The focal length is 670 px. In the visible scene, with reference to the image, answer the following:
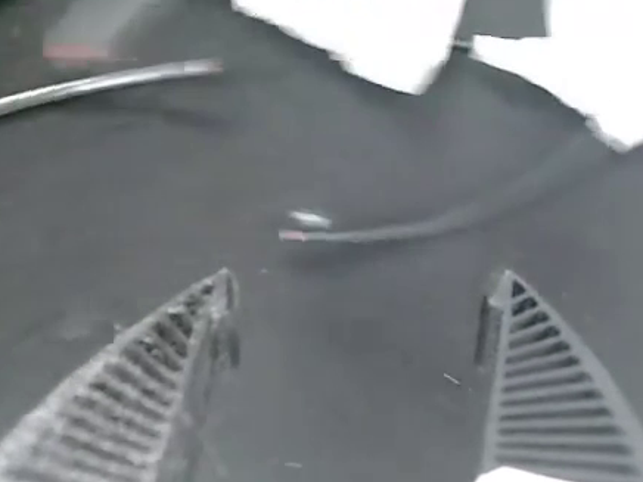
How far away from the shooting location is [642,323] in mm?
240

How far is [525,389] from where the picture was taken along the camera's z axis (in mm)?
99

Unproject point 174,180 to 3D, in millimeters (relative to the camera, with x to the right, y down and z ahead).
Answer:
(-44, -18, 198)

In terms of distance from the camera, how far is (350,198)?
0.214 metres

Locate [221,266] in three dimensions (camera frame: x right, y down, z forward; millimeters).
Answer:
(-30, 7, 198)

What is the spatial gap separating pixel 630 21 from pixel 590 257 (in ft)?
0.290

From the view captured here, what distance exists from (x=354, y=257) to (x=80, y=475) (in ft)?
0.449

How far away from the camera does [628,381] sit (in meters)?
0.235

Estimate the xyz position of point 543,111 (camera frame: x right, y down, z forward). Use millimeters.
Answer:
(80, -47, 242)

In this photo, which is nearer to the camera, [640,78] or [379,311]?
[379,311]

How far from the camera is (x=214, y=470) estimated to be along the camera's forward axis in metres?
0.192

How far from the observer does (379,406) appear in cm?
20.8

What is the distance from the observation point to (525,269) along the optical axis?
23.0 centimetres

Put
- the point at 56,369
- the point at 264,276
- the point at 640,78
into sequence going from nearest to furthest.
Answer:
the point at 56,369
the point at 264,276
the point at 640,78

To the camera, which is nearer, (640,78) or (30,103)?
(30,103)

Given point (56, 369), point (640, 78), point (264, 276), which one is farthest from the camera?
point (640, 78)

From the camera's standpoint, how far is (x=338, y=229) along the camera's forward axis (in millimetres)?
211

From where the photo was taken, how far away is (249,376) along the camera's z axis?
198 mm

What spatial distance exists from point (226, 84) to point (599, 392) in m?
0.146

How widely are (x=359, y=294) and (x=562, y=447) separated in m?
0.122

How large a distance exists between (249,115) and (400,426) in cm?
10.6

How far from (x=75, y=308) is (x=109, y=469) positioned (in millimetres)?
110
